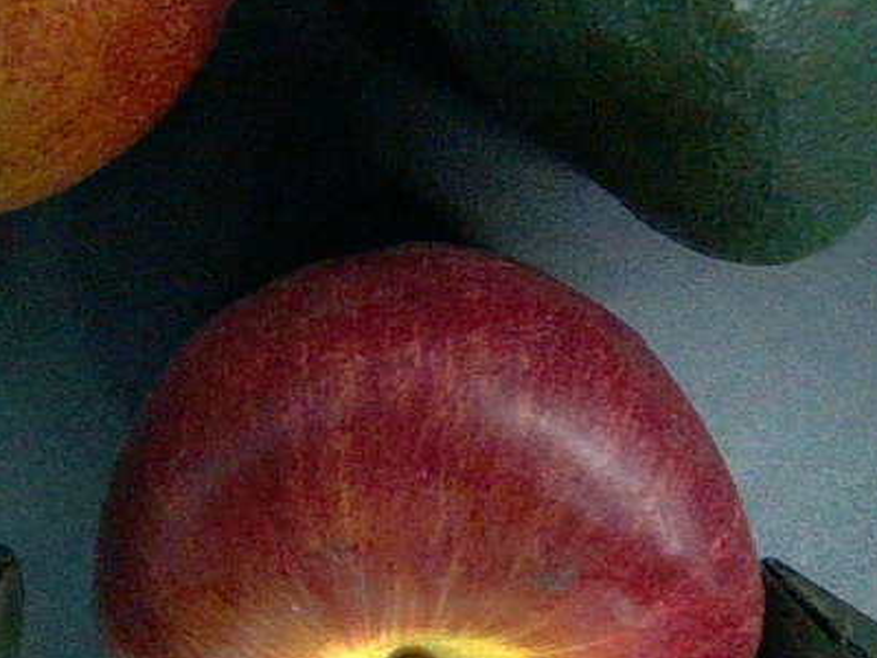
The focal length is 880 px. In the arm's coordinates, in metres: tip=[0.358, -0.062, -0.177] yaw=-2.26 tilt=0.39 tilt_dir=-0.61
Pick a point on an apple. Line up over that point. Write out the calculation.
Apple: pixel (430, 564)
Going straight down, the gripper lands at: (378, 585)
Offset right in the image ≈ 0.004 m
Offset up in the image ≈ 0.010 m
Image right, in the arm's axes = (cos(yaw), sin(yaw)) = (cos(-2.26), sin(-2.26)) = (-0.636, -0.772)
Image up, in the arm's axes = (-sin(yaw), cos(yaw)) = (0.772, -0.636)
Move = offset right · image right + offset up · image up = 0.004 · (-0.636, -0.772) + 0.010 · (0.772, -0.636) = (0.005, -0.009) m
New position = tip + move = (0.358, -0.062) + (0.005, -0.009) = (0.363, -0.071) m
Distance to move = √(0.005² + (-0.009)²) = 0.010 m
Lined up already (within 0.02 m)? 0.010 < 0.02, so yes
